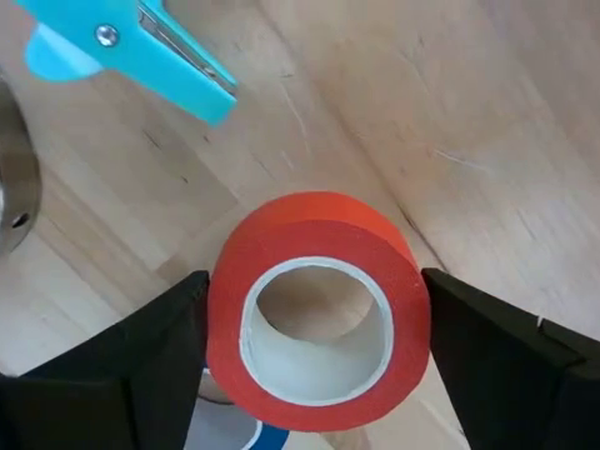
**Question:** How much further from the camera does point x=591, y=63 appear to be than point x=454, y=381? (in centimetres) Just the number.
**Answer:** 2.3

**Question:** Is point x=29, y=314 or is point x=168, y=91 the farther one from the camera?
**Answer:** point x=29, y=314

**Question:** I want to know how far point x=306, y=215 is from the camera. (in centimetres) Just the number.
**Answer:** 9.7

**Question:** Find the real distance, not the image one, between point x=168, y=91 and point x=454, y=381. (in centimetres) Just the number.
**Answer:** 9.5

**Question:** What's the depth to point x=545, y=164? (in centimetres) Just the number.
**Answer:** 12.3

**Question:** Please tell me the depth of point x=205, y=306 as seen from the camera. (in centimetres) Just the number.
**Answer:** 9.5

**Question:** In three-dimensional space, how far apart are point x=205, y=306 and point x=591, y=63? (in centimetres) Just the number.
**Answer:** 12.0

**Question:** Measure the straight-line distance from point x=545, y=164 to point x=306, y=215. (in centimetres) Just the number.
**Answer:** 7.7

